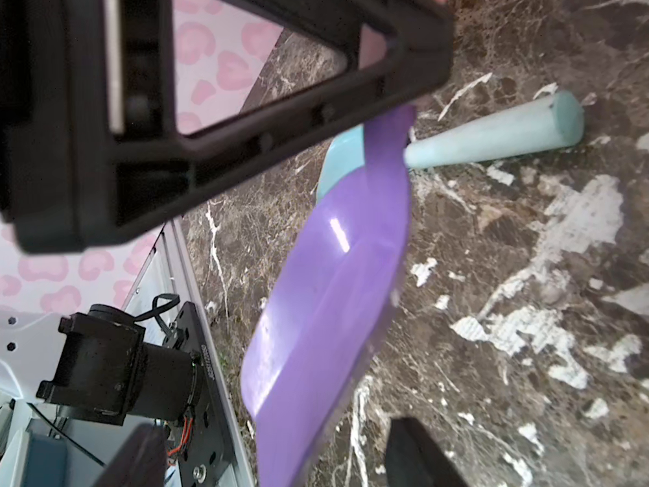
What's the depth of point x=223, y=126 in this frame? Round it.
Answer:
3 inches
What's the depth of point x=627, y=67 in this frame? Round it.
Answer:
9 inches
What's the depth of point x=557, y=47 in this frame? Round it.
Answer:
10 inches
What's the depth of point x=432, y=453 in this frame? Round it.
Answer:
3 inches
